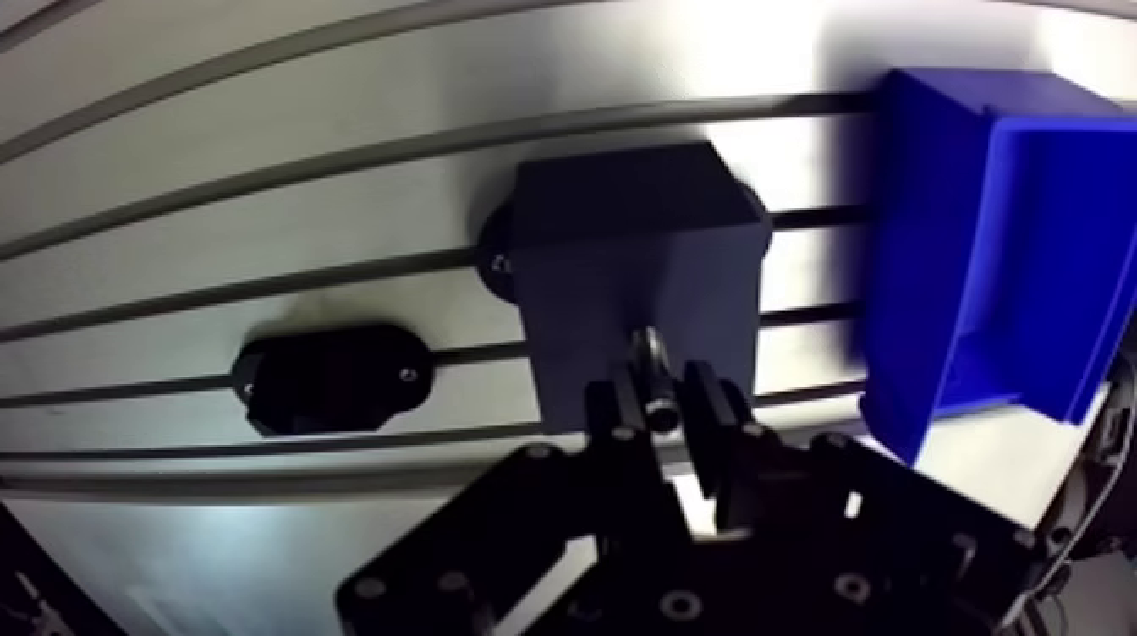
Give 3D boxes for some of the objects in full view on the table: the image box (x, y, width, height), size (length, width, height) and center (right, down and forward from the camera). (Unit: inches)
black plastic part: [230, 325, 205, 111], [4.0, 1.5, 1.5], [-4.4, 1.2, 10.9] in

